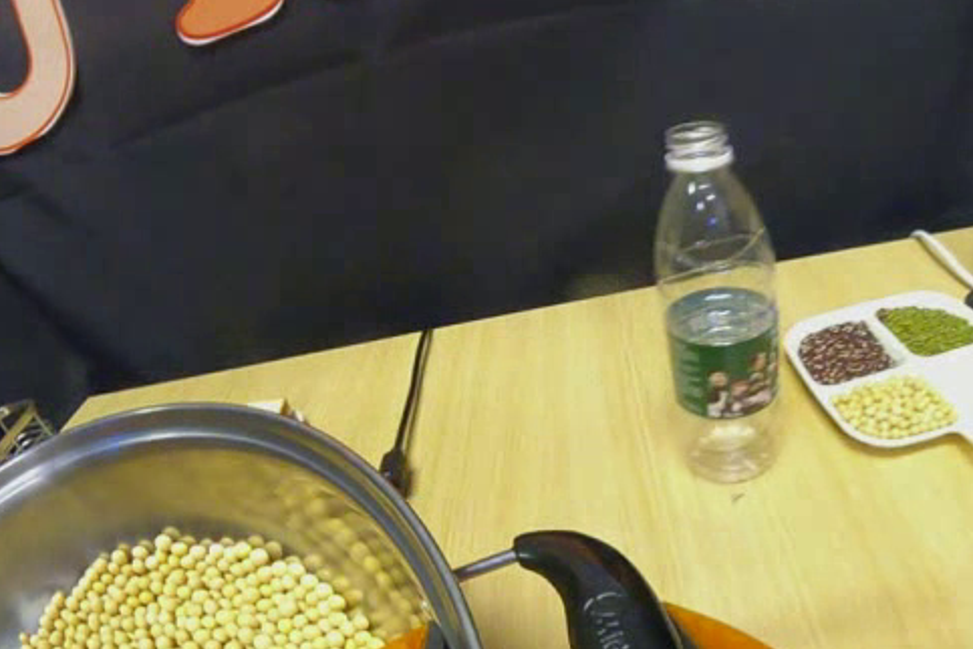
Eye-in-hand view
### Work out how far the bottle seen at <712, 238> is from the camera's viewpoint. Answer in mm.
From the lens, the bottle seen at <712, 238> is about 289 millimeters away.

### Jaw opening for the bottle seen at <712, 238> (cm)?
A gripper closing on the bottle seen at <712, 238> needs an opening of about 5.7 centimeters.

